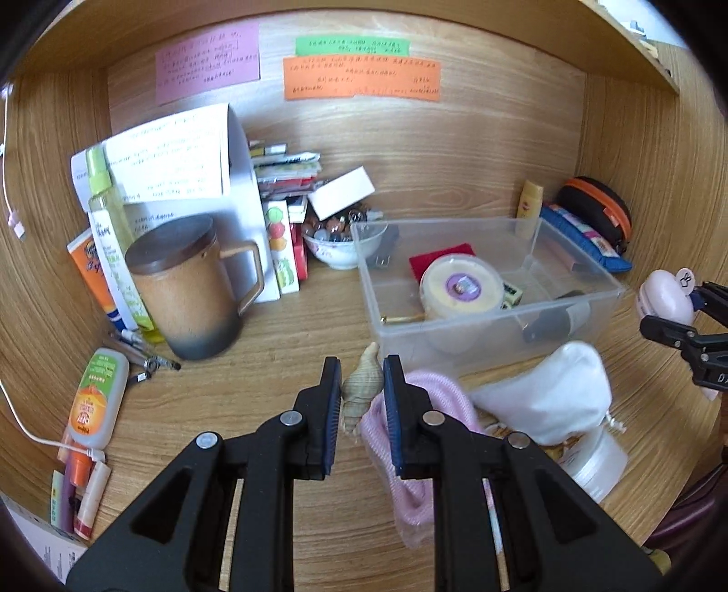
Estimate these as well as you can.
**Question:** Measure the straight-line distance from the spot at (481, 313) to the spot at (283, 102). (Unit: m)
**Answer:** 0.329 m

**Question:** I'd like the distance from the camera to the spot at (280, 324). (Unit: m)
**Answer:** 0.276 m

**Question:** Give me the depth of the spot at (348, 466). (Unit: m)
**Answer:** 0.164 m

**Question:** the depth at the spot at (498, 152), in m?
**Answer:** 0.371 m

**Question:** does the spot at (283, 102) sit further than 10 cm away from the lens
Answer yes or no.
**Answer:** Yes

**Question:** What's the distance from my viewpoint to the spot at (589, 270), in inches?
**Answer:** 9.2 in

